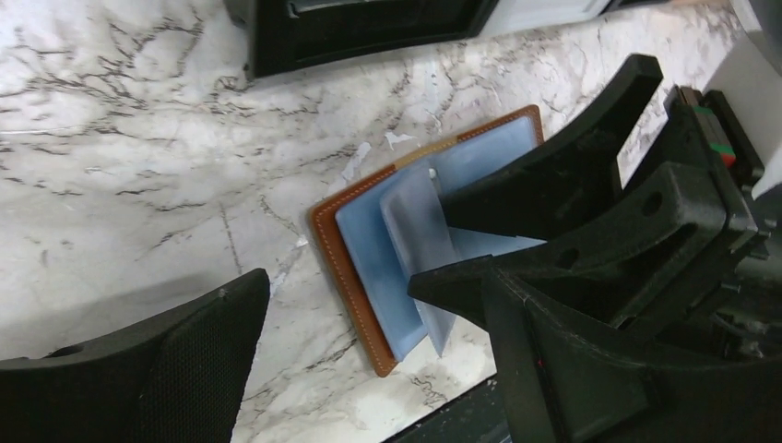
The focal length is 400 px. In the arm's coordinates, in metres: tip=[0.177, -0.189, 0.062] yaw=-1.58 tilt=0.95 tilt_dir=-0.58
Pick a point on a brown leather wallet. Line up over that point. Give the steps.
Brown leather wallet: pixel (332, 246)
Spot straight below the gripper: (309, 253)
Gap right in the image ≈ 0.009 m
Gap up in the image ≈ 0.003 m
Image right, in the arm's axes = (cos(yaw), sin(yaw)) = (cos(-1.58), sin(-1.58)) = (-0.009, -1.000)
Image up, in the arm's axes = (-sin(yaw), cos(yaw)) = (1.000, -0.009)
Move = gap right × image right + gap up × image up = 0.009 × (-0.009, -1.000) + 0.003 × (1.000, -0.009) = (0.003, -0.009) m
Target = tip + move = (0.177, -0.189) + (0.003, -0.009) = (0.180, -0.198) m
Length of the move = √(0.003² + (-0.009)²) = 0.009 m
Lined up before moving (within 0.02 m)? 0.009 < 0.02, so yes
